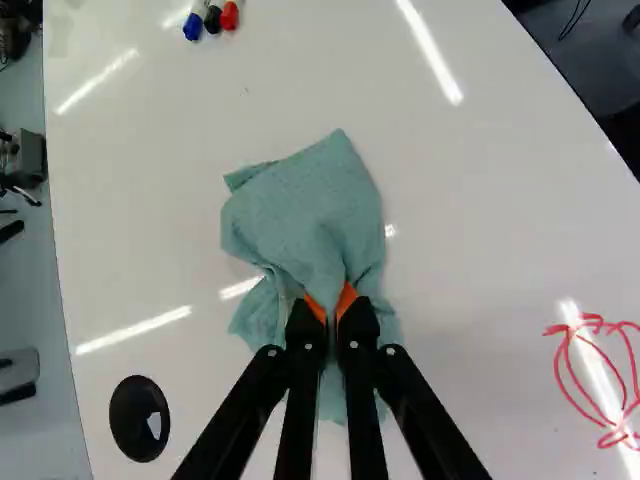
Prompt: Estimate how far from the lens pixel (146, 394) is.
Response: 0.256m

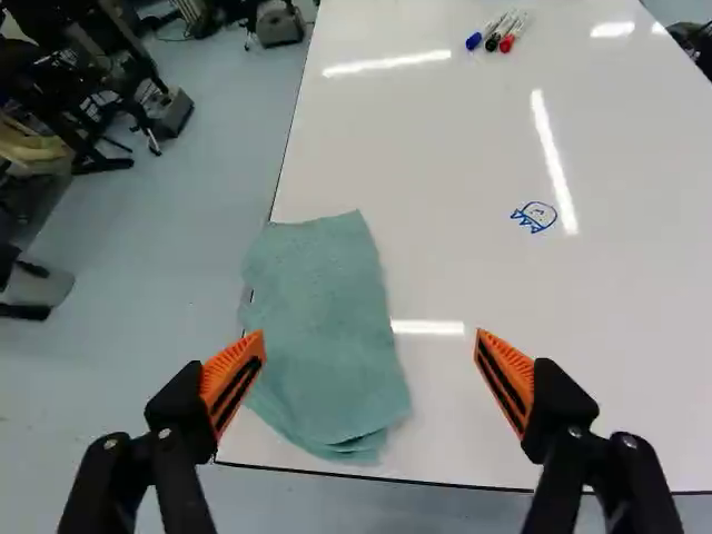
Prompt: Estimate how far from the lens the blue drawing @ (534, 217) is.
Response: 0.294m

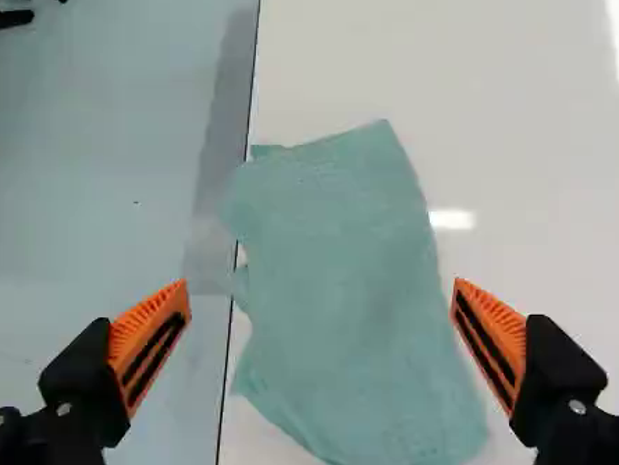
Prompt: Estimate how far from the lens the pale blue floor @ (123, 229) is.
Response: 1.291m

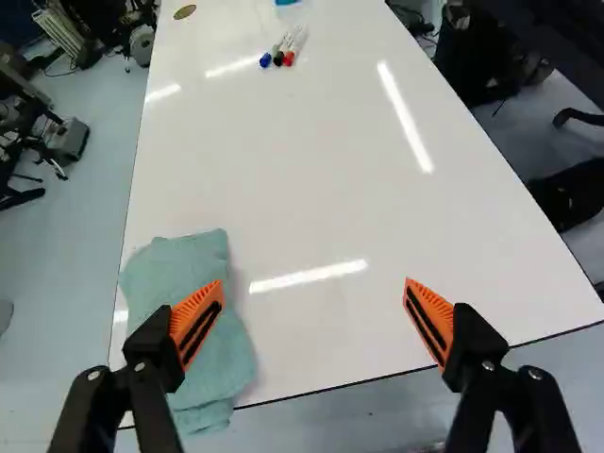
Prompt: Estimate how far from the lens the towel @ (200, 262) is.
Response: 0.305m

